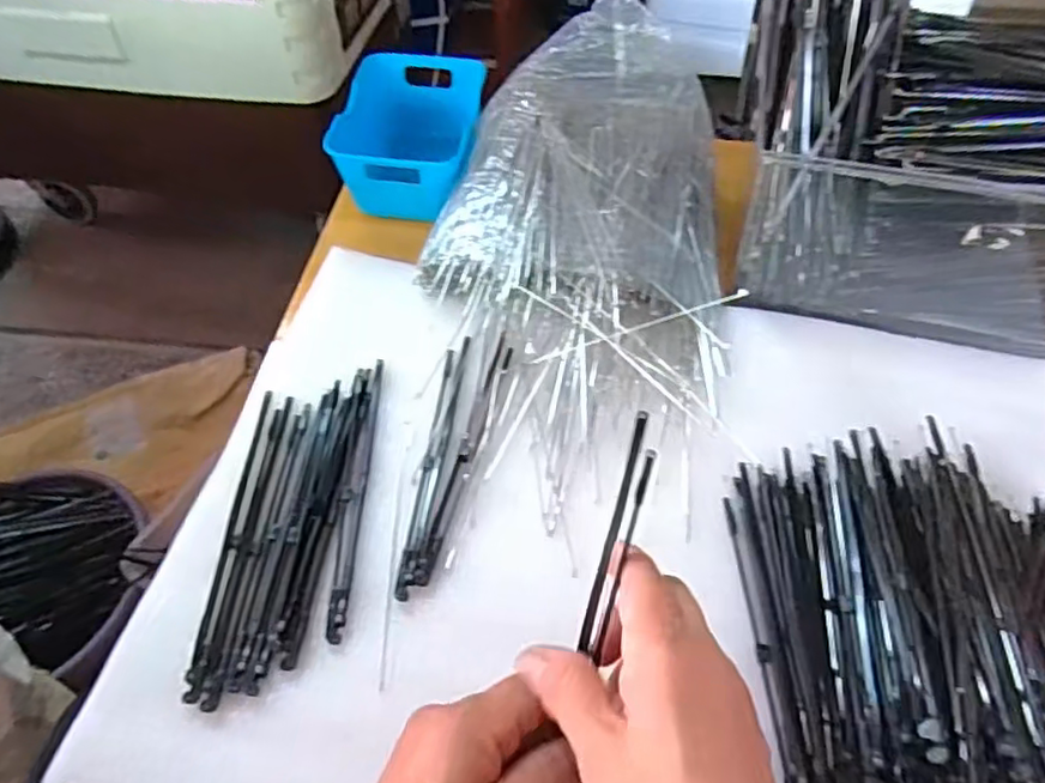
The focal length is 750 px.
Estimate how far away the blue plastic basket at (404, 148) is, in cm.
62.4
